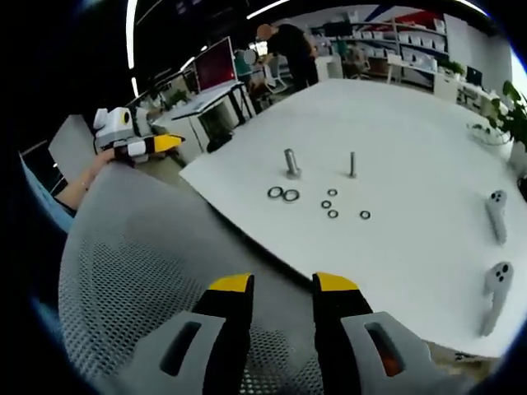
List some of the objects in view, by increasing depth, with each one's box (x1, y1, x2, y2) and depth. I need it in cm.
metal bolt: [349, 151, 357, 179], 33.7 cm
metal bolt: [284, 149, 301, 179], 38.2 cm
black computer monitor: [194, 37, 236, 91], 66.5 cm
gray mesh chair: [265, 57, 289, 94], 235.7 cm
gray mesh chair: [345, 46, 371, 80], 316.6 cm

